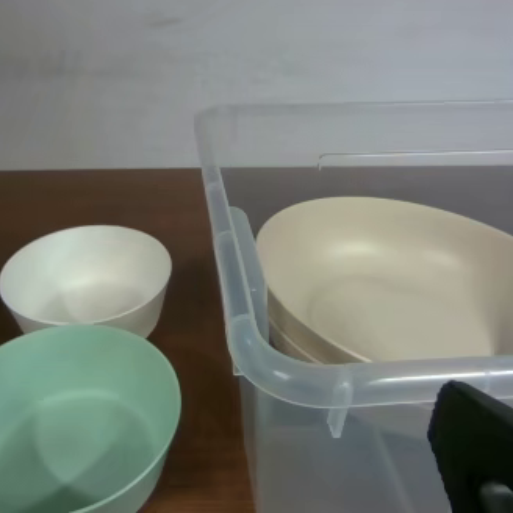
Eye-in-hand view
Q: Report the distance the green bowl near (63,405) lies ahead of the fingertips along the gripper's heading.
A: Approximately 157 mm.
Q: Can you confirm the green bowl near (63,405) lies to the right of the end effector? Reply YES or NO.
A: NO.
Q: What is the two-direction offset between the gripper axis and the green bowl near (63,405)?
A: 80 mm to the left / 156 mm down.
